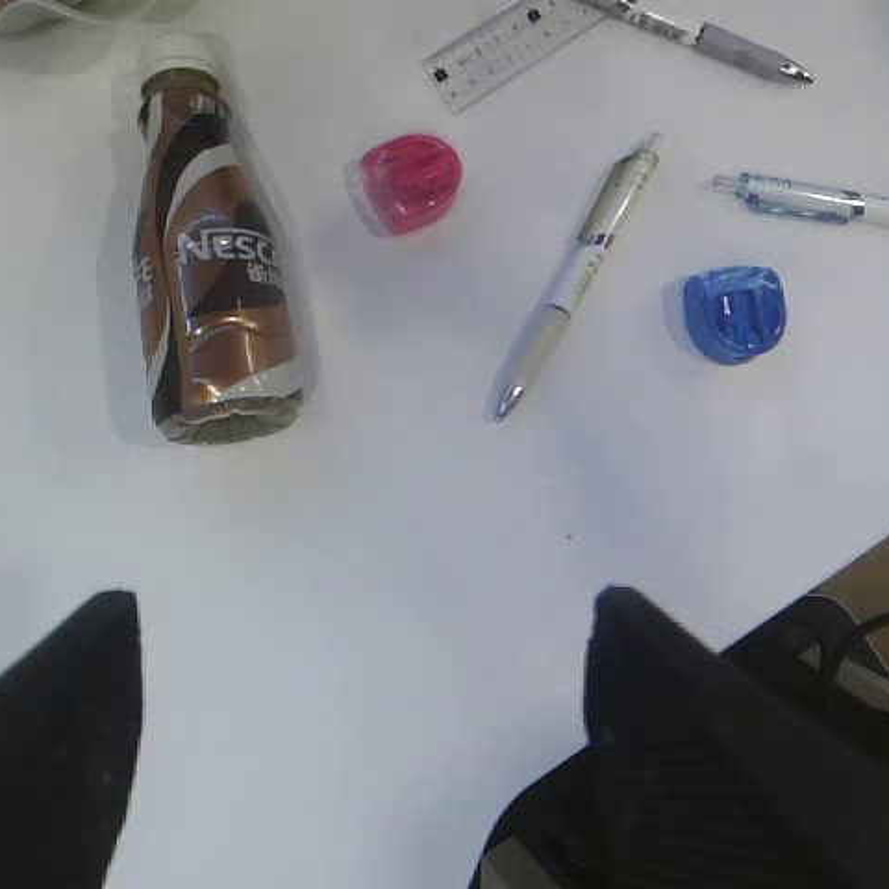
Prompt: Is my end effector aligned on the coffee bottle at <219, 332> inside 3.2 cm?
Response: No

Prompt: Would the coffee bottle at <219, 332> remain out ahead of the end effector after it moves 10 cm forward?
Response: Yes

